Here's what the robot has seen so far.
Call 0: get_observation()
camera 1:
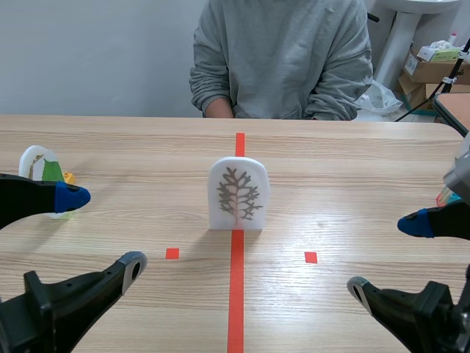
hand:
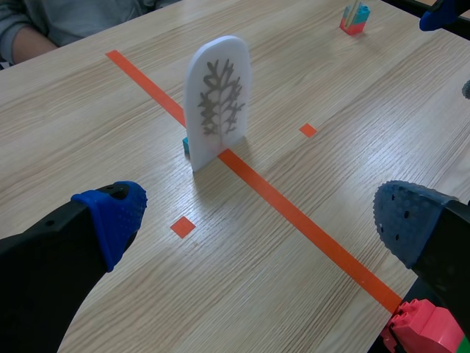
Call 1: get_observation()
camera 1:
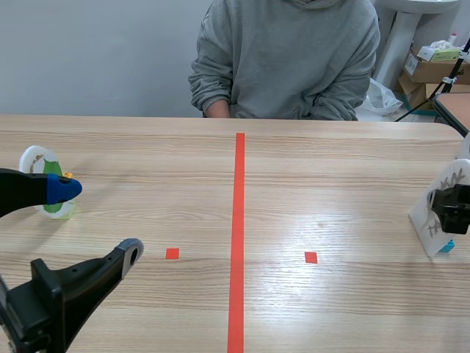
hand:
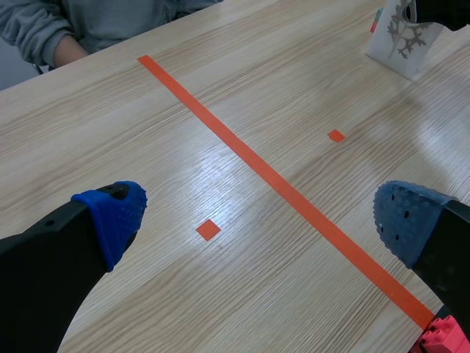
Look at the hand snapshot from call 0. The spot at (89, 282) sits 8.5 cm from the camera.
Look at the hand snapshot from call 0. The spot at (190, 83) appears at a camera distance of 25.3 cm.
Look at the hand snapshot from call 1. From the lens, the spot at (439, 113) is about 42.0 cm away.
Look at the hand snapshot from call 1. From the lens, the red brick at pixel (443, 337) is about 23.6 cm away.
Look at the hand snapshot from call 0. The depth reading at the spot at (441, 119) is 42.8 cm.
